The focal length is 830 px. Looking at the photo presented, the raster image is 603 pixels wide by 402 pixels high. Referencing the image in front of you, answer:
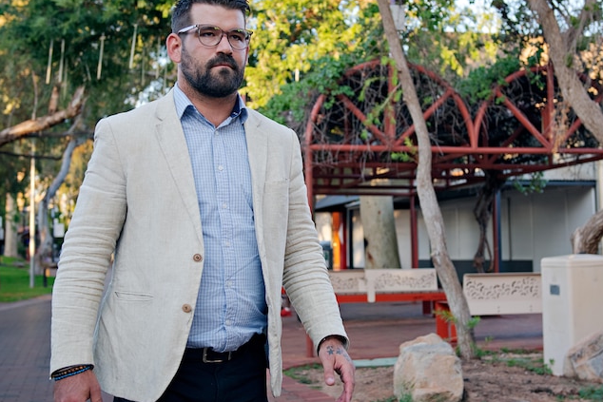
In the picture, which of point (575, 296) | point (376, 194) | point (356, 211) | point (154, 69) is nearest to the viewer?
point (575, 296)

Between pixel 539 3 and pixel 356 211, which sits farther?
pixel 356 211

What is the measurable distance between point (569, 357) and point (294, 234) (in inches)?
215

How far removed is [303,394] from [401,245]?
2281cm

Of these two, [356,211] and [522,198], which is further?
[356,211]

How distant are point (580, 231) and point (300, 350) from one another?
159 inches

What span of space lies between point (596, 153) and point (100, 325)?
416 inches

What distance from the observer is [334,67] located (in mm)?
10625

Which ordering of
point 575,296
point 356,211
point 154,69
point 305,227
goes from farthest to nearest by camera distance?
point 356,211
point 154,69
point 575,296
point 305,227

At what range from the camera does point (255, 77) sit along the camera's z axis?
16.5 metres

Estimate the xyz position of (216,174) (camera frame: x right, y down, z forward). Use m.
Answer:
(-0.26, -0.08, 2.52)

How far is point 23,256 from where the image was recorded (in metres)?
71.7

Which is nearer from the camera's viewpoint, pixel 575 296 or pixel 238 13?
pixel 238 13

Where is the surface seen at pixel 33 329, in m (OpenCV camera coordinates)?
(-5.07, 2.43, 15.89)

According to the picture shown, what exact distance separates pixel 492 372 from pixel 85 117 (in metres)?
20.8

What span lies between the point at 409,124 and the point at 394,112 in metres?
0.98

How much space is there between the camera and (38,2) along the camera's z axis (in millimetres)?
17181

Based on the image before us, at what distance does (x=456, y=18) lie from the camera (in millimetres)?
12381

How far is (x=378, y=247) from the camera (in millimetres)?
19884

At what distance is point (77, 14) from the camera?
16944 millimetres

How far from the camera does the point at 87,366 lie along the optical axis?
2.28m

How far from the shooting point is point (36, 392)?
8.50 m

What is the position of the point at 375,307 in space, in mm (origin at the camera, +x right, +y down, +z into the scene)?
(1760, 2542, 19873)
